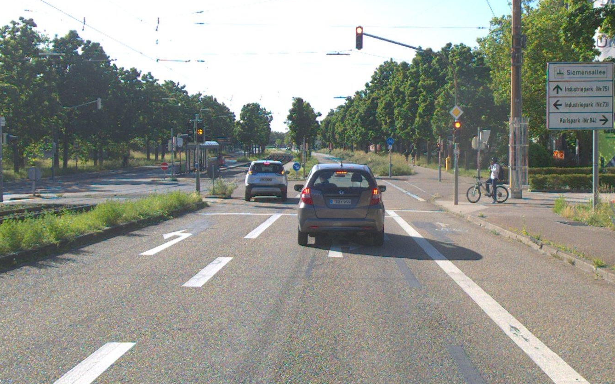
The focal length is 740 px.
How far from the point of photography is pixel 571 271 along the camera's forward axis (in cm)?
1093

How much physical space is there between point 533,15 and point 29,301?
6510 cm

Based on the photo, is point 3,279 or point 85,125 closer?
point 3,279

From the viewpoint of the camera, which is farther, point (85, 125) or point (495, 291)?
point (85, 125)

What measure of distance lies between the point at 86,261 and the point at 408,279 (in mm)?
5105

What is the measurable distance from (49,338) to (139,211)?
12376 millimetres

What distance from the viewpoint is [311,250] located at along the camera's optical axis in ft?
44.3

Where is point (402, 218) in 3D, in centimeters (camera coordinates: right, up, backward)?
(276, -74, -2152)

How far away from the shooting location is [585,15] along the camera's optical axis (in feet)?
70.0

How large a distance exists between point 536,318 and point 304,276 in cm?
355

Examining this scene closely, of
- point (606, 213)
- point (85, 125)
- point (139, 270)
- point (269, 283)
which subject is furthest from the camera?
point (85, 125)

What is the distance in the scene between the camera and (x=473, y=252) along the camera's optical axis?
13.3 metres

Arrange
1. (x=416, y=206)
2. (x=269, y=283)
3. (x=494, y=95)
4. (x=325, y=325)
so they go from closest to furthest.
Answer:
1. (x=325, y=325)
2. (x=269, y=283)
3. (x=416, y=206)
4. (x=494, y=95)

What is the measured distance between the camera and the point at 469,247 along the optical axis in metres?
14.0

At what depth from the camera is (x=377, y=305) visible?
805cm

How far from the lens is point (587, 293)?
9038mm

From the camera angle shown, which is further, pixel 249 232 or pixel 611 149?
pixel 611 149

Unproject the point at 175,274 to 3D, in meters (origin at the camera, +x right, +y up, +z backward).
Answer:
(-1.80, -1.08, -10.31)

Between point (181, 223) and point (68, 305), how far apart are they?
1136 cm

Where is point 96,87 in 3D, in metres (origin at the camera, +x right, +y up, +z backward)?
(-21.66, 10.31, -77.93)

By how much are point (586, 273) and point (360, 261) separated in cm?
345

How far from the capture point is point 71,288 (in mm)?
9221

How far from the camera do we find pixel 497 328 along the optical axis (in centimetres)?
699
